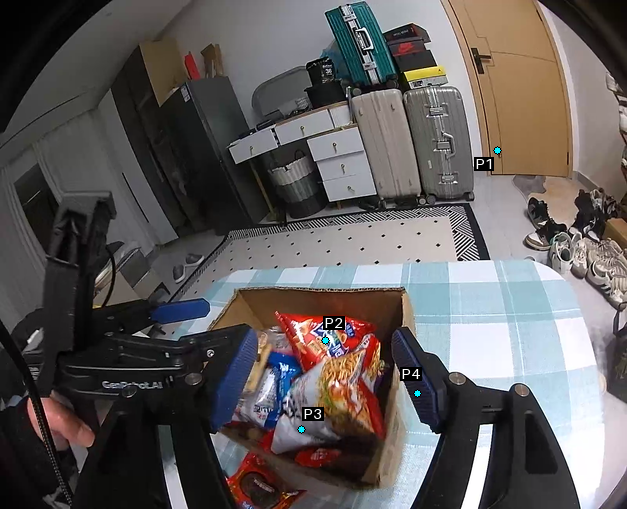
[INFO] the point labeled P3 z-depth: 15.1 centimetres.
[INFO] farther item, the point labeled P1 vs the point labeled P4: The point labeled P1.
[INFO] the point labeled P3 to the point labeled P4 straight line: 11.7 centimetres.
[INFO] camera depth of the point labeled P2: 23.5 centimetres.
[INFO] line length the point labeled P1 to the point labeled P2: 260.1 centimetres.
